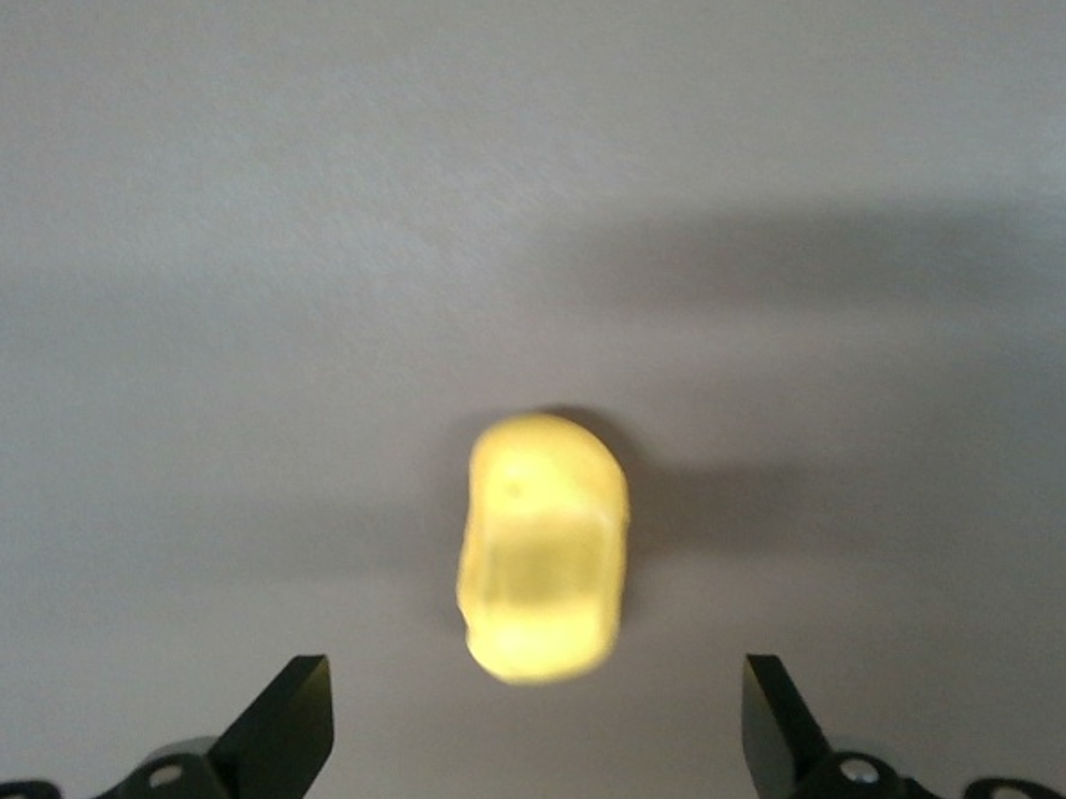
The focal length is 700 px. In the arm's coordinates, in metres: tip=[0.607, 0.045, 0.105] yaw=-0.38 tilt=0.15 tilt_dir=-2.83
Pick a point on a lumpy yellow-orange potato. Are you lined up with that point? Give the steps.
Lumpy yellow-orange potato: at (543, 554)
Spot straight below the gripper: (569, 606)
Offset right in the image ≈ -0.007 m
Offset up in the image ≈ 0.017 m
Image right, in the arm's axes = (cos(yaw), sin(yaw)) = (cos(-0.38), sin(-0.38)) = (0.929, -0.371)
Image up, in the arm's axes = (-sin(yaw), cos(yaw)) = (0.371, 0.929)
Move = offset right × image right + offset up × image up = -0.007 × (0.929, -0.371) + 0.017 × (0.371, 0.929) = (0.000, 0.018) m
Goal = tip + move = (0.607, 0.045) + (0.000, 0.018) = (0.607, 0.063) m
Length of the move = √(0.000² + 0.018²) = 0.018 m
Lined up (within 0.02 m)? 0.018 < 0.02, so yes
